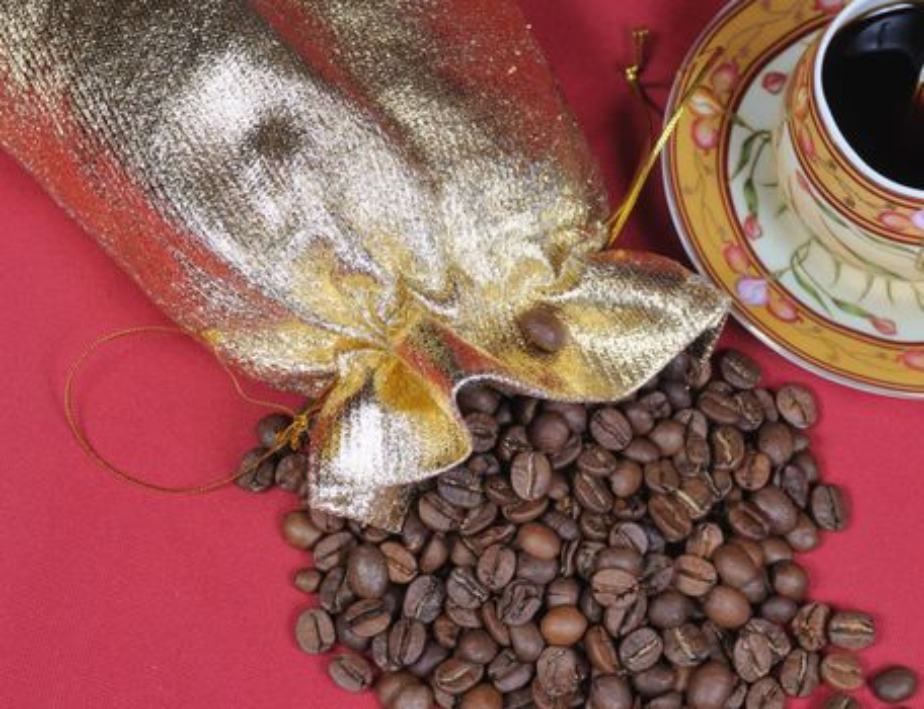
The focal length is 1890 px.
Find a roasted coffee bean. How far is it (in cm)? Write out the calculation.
Location: (367, 572)
Opposite edges: (363, 545), (371, 596)
Apparent size = sqrt((371 - 363)**2 + (596 - 545)**2) = 52 px
Real size ~ 1.1 cm
Depth = focal length * real size / apparent size = 1890 * 1.1 / 52 = 40.0 cm
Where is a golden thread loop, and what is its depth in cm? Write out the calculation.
Location: (181, 491)
Opposite edges: (65, 396), (300, 442)
Apparent size = sqrt((300 - 65)**2 + (442 - 396)**2) = 239 px
Real size ~ 5.4 cm
Depth = focal length * real size / apparent size = 1890 * 5.4 / 239 = 42.7 cm
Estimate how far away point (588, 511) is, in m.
0.428
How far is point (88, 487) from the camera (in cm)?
44.7
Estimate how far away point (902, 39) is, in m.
0.403
